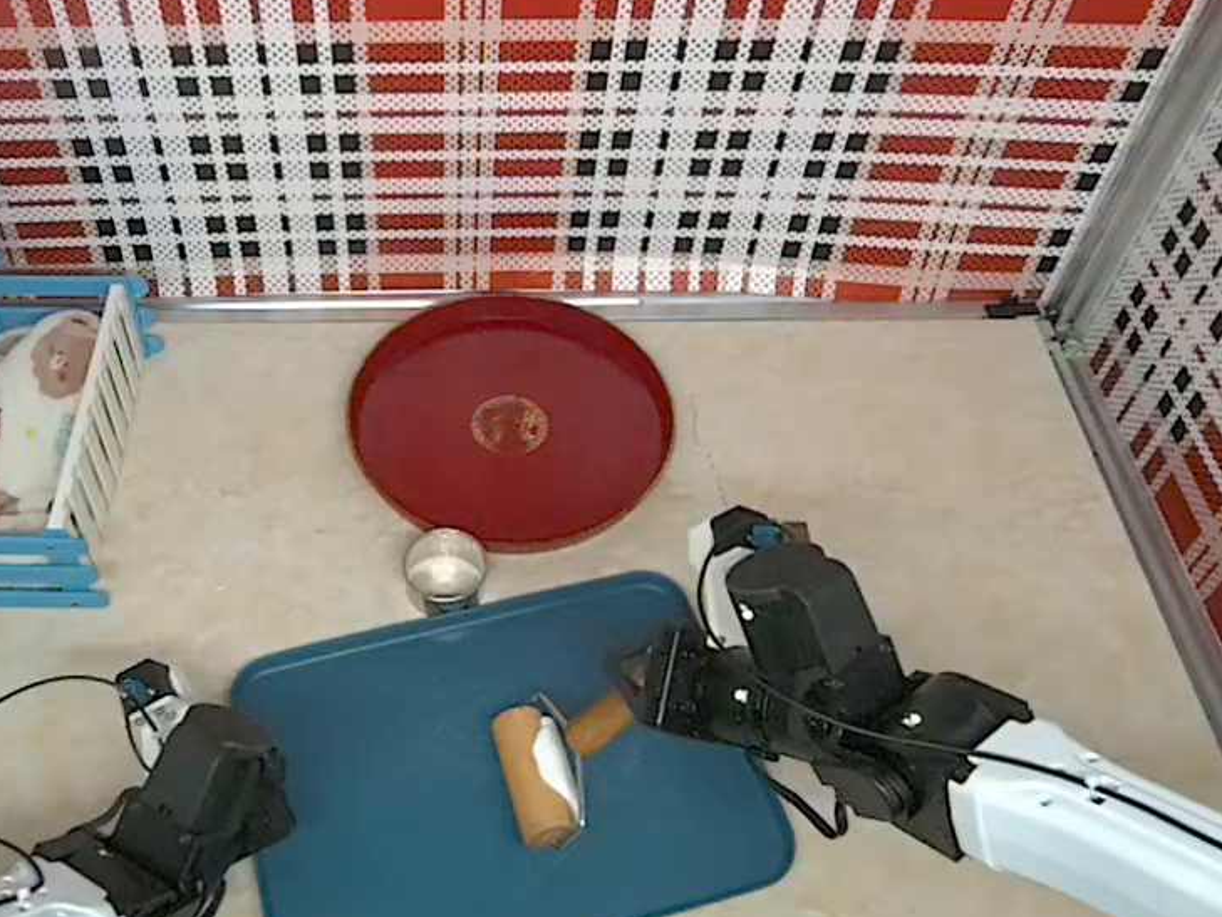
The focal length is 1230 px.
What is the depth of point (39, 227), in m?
1.223
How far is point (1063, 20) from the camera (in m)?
1.035
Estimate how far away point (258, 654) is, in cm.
98.2
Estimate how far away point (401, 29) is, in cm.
105.5
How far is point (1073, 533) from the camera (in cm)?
106.8
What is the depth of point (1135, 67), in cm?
107.3
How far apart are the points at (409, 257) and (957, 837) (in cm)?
82.8
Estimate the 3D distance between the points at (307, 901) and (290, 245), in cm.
65.4
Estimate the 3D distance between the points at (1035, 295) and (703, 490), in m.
0.459
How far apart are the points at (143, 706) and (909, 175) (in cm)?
85.7
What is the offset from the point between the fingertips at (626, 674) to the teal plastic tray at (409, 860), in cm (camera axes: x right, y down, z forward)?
-15.1, 13.6, 1.9
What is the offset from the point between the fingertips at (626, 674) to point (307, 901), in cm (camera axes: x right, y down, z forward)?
-22.2, 15.9, 0.4
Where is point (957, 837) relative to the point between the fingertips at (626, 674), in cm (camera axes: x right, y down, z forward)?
11.9, 2.4, -26.4
